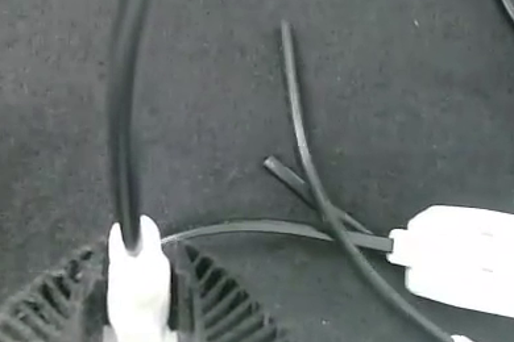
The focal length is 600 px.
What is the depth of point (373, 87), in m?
0.21
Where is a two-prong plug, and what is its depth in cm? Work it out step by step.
Position in the image: (140, 326)
Endpoints: (107, 295), (170, 295)
Size in pixels = 170 − 107 = 63 px
True size ≈ 1.3 cm
Depth = focal length × true size / size in pixels = 600 × 1.3 / 63 = 12.4 cm
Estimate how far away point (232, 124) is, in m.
0.21
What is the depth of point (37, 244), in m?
0.20
